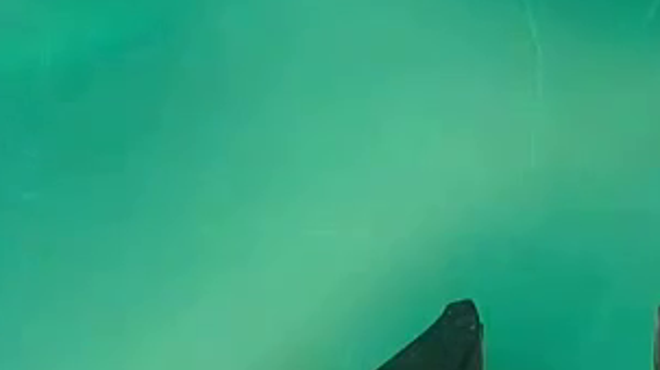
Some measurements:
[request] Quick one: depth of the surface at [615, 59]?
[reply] 204 millimetres
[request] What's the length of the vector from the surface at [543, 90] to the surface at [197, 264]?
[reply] 115 millimetres
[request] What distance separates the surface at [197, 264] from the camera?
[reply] 219 millimetres
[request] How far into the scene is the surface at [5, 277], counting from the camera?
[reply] 228 millimetres
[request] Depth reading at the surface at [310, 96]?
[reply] 219 millimetres
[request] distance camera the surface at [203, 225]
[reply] 220 millimetres
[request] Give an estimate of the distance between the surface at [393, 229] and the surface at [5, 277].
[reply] 114 millimetres
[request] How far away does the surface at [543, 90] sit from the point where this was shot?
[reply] 207 millimetres
